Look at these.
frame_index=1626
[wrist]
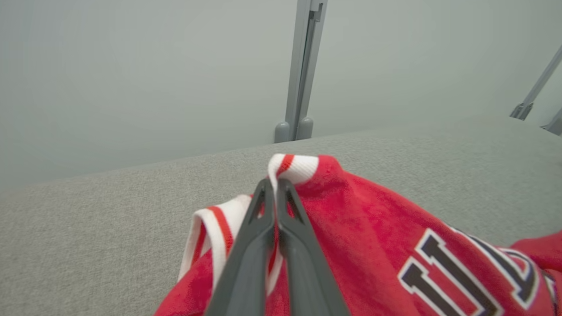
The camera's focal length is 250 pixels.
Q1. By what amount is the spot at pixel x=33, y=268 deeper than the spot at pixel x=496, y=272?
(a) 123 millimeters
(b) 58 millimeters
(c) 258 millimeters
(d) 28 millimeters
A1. (b) 58 millimeters

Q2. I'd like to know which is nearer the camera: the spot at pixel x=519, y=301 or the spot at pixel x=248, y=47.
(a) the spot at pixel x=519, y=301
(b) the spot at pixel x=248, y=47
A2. (a) the spot at pixel x=519, y=301

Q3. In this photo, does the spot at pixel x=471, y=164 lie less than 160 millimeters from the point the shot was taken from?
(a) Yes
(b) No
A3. (b) No

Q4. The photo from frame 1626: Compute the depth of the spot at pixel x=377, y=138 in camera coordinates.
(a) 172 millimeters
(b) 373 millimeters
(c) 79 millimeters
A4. (b) 373 millimeters

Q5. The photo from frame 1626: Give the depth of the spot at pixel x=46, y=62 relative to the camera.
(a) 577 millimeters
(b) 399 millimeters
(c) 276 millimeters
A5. (b) 399 millimeters

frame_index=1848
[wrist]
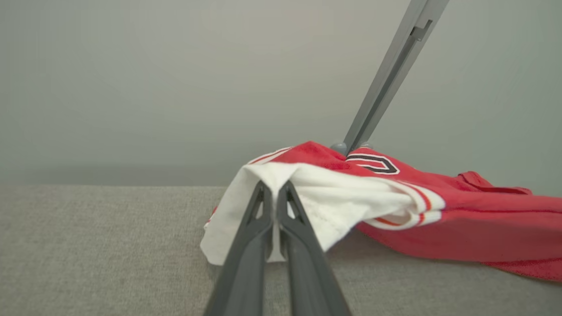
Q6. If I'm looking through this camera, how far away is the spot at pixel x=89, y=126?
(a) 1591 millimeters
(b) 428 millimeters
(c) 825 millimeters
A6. (b) 428 millimeters

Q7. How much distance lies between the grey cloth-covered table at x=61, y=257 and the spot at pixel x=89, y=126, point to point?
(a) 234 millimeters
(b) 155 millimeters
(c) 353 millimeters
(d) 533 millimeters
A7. (c) 353 millimeters

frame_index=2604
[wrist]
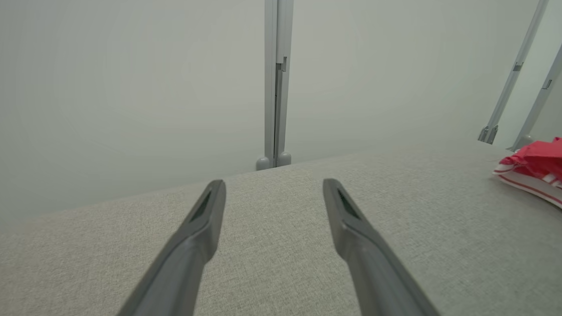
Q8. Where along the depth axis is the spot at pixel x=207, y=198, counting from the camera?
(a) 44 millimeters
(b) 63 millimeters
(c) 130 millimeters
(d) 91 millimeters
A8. (d) 91 millimeters

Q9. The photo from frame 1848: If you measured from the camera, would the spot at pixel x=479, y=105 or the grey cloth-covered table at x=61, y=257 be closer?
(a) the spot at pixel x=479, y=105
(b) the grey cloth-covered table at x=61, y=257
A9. (b) the grey cloth-covered table at x=61, y=257

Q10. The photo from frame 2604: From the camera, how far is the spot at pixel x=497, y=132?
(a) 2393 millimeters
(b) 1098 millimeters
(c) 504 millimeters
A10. (b) 1098 millimeters

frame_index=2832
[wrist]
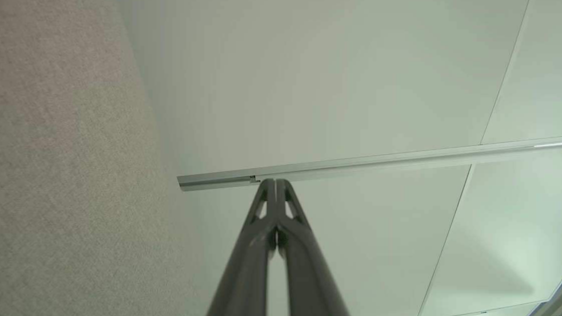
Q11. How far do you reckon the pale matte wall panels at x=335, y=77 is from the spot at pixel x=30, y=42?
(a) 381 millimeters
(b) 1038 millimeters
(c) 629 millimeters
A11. (c) 629 millimeters

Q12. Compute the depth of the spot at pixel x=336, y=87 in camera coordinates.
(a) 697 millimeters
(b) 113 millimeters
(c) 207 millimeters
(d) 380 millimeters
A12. (a) 697 millimeters

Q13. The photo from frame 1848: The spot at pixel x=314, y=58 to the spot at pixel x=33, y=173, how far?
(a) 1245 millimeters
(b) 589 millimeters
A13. (b) 589 millimeters

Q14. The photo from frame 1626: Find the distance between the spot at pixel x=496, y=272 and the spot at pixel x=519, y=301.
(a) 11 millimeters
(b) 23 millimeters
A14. (b) 23 millimeters

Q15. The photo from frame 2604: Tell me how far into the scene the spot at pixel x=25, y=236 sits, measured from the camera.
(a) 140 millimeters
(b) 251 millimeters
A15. (b) 251 millimeters

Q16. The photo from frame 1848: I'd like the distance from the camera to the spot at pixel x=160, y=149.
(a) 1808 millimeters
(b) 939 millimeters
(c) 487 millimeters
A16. (c) 487 millimeters

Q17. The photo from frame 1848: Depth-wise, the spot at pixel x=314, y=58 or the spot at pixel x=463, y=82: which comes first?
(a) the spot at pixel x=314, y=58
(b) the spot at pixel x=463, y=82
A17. (a) the spot at pixel x=314, y=58

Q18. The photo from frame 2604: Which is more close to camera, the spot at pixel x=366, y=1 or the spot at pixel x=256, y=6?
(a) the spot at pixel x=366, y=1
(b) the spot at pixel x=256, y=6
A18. (b) the spot at pixel x=256, y=6

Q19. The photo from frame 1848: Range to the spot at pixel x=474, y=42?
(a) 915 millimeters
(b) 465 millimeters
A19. (b) 465 millimeters

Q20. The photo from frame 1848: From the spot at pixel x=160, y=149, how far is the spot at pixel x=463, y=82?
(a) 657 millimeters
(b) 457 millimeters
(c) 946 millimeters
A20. (a) 657 millimeters

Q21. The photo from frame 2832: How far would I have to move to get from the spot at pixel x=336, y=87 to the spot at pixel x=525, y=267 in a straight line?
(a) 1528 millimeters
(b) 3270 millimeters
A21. (a) 1528 millimeters

